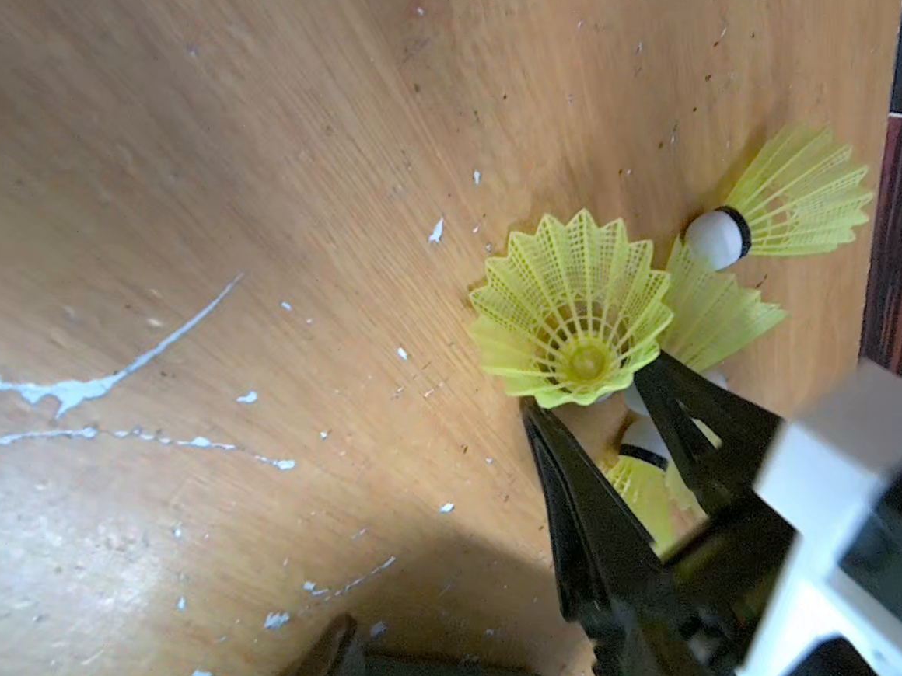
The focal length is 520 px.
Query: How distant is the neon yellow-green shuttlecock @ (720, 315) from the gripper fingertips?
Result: 200 mm.
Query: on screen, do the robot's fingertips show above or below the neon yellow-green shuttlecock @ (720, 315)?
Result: Below.
